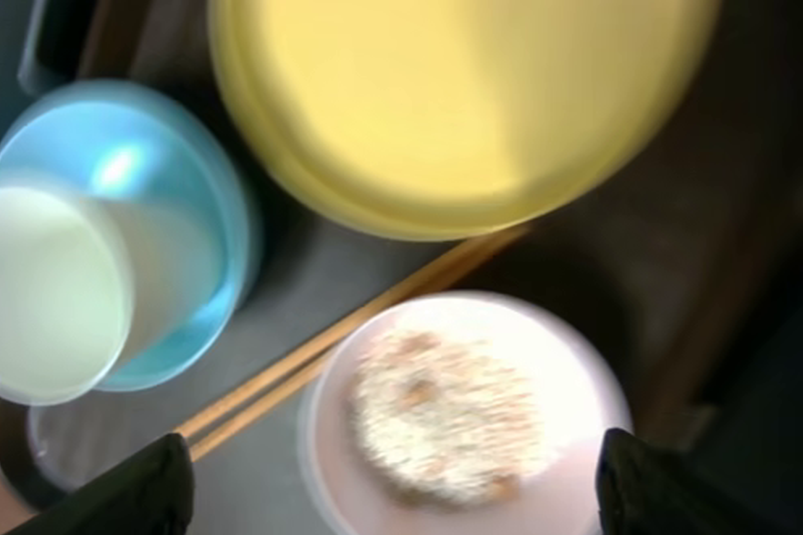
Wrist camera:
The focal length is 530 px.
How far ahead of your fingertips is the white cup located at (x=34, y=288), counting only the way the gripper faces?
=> ~91 millimetres
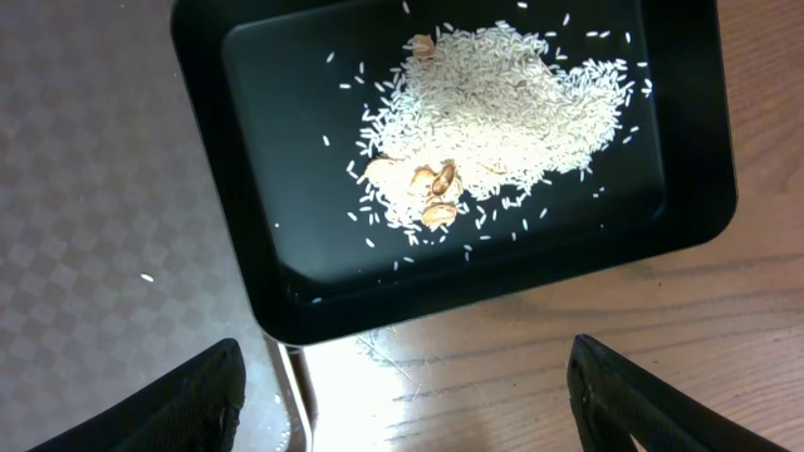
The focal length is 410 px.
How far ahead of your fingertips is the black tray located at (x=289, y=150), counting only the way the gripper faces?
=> ~162 millimetres
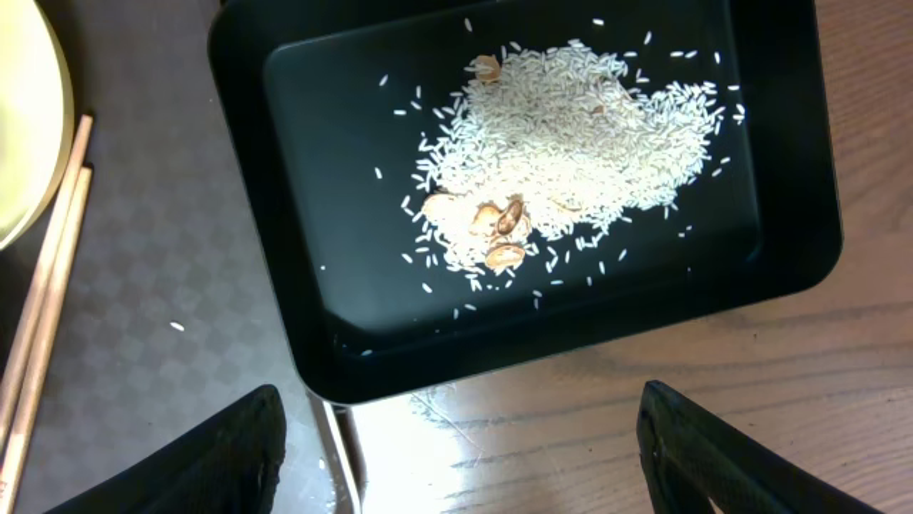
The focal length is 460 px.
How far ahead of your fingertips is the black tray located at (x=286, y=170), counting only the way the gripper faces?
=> ~161 millimetres
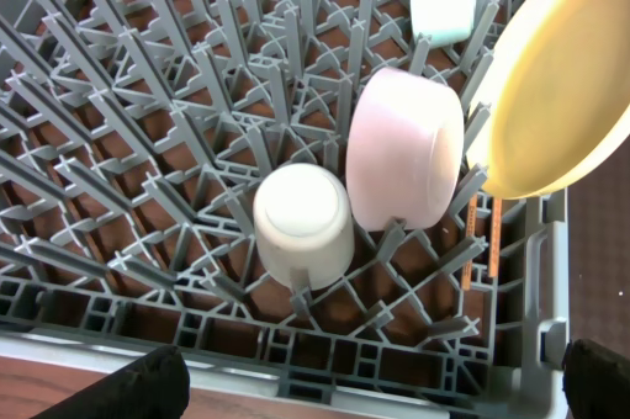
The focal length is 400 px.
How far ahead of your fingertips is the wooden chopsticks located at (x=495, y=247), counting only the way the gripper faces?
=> ~225 millimetres
